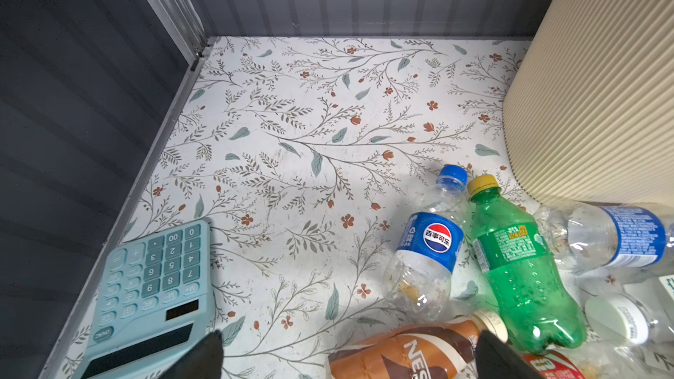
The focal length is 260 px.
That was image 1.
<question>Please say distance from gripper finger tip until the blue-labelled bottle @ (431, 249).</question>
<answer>approximately 16.1 centimeters</answer>
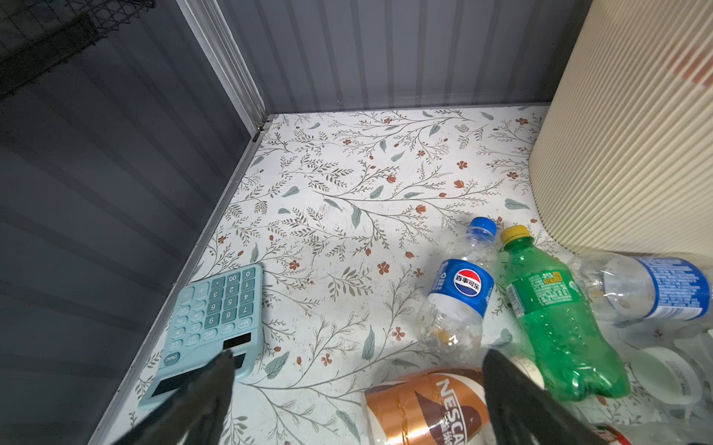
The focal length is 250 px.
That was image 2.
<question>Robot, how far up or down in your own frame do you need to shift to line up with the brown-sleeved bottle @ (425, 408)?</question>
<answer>down 12.9 centimeters</answer>
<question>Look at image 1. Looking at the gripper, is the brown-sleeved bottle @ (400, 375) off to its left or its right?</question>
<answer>right</answer>
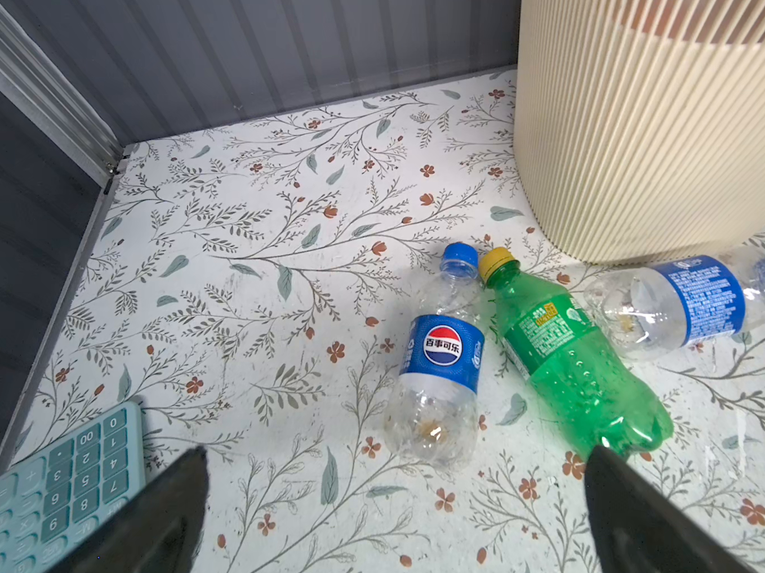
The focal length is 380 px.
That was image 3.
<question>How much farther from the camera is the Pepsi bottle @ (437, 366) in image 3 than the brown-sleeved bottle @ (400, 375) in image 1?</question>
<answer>5.8 centimeters</answer>
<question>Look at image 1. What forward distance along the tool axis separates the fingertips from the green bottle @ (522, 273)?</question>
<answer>approximately 11.1 centimeters</answer>
